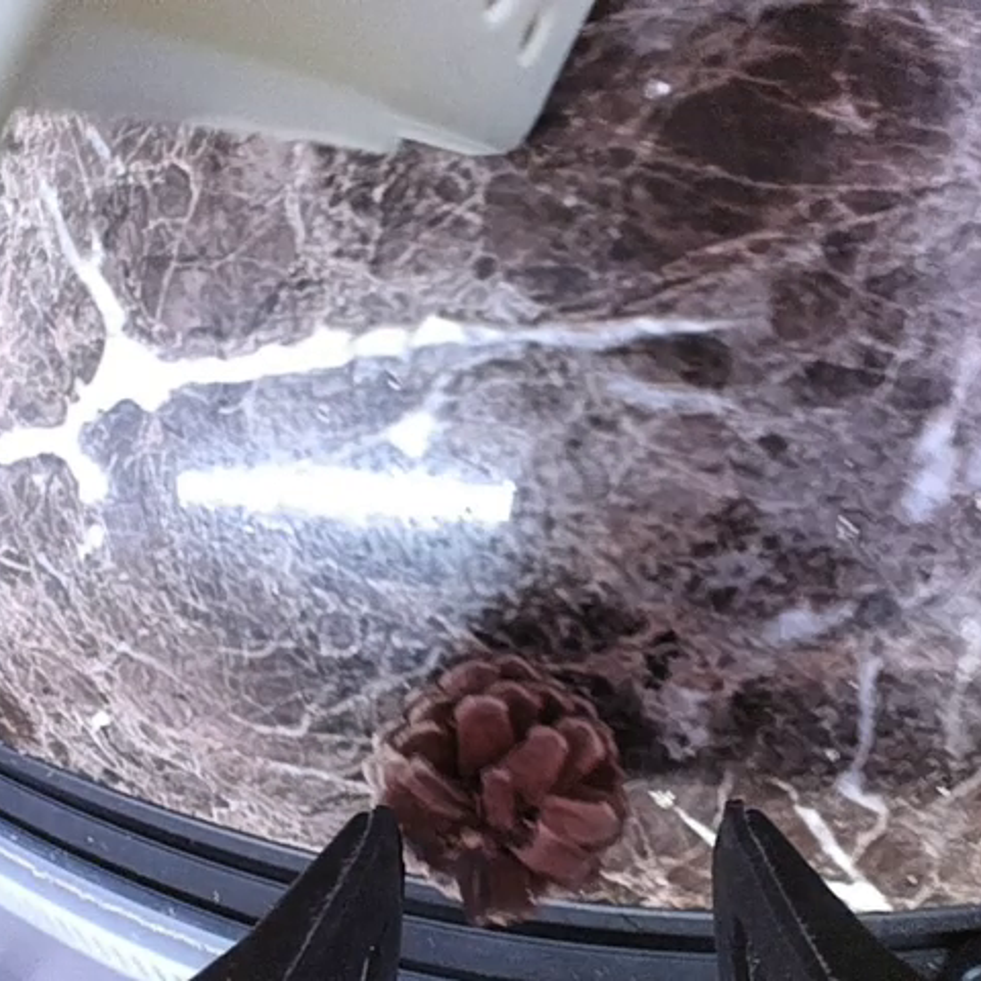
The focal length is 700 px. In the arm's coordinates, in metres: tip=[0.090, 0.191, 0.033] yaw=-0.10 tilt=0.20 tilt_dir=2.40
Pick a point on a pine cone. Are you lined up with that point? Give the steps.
Pine cone: at (503, 777)
Spot straight below the gripper: (558, 847)
Gap right in the image ≈ -0.008 m
Gap up in the image ≈ 0.010 m
Image right, in the arm's axes = (cos(yaw), sin(yaw)) = (cos(-0.10), sin(-0.10)) = (0.995, -0.100)
Image up, in the arm's axes = (-sin(yaw), cos(yaw)) = (0.100, 0.995)
Move = gap right * image right + gap up * image up = -0.008 * (0.995, -0.100) + 0.010 * (0.100, 0.995) = (-0.007, 0.011) m
Goal = tip + move = (0.090, 0.191) + (-0.007, 0.011) = (0.083, 0.202) m
Length of the move = sqrt((-0.007)^2 + 0.011^2) = 0.013 m
Lined up (within 0.02 m)? 0.013 < 0.02, so yes
